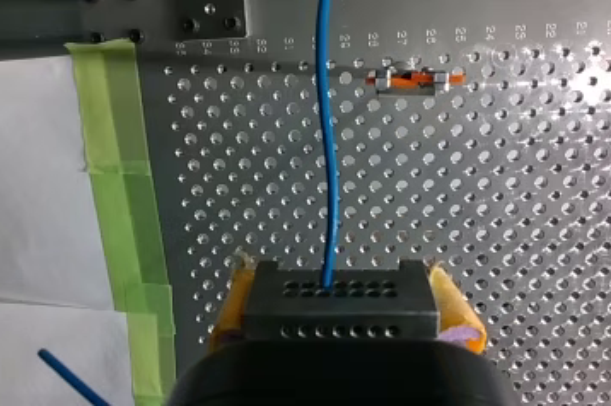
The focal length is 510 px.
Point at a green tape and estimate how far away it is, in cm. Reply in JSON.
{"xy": [104, 62], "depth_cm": 38.2}
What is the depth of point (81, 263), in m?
0.430
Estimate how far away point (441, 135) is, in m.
0.375
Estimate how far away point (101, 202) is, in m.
0.413
